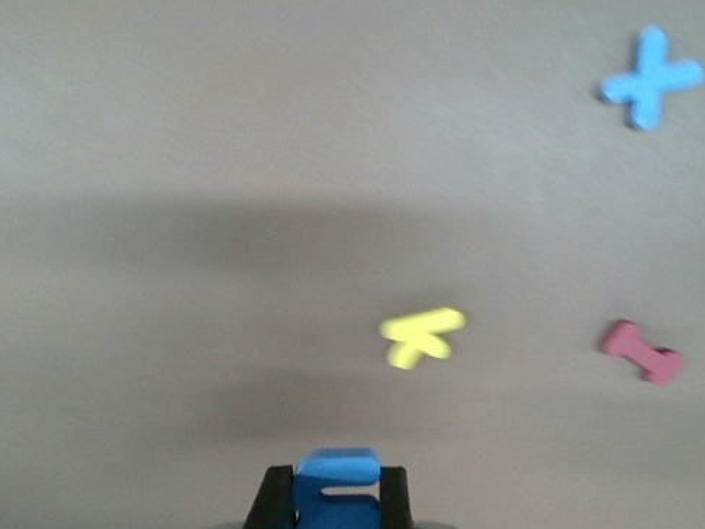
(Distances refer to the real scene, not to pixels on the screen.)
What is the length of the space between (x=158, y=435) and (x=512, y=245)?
18.2cm

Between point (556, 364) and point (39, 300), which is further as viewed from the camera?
point (39, 300)

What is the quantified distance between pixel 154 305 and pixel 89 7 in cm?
12.5

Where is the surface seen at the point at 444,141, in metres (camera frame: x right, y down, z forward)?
(0.037, -0.049, 0.227)

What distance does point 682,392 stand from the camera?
0.231 metres

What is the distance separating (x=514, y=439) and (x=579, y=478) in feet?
0.114

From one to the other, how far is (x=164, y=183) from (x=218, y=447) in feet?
0.399

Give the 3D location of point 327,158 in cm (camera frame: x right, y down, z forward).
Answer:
(-1.0, -4.3, 23.3)

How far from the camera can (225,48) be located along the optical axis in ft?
0.759

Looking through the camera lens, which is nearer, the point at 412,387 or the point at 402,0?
the point at 402,0

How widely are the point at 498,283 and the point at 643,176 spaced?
2.79 inches

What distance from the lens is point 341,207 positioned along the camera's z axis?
236mm

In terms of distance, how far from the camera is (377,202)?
23.4cm

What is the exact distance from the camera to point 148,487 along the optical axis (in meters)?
0.266

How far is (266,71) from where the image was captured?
23.1 cm

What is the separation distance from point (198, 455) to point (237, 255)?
98 mm

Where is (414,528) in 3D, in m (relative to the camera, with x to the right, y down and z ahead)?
(0.013, 0.058, 0.119)

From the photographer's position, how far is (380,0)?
8.73 inches

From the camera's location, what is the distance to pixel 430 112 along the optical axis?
0.741ft

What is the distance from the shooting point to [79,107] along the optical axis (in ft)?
0.795

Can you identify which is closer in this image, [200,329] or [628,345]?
[628,345]
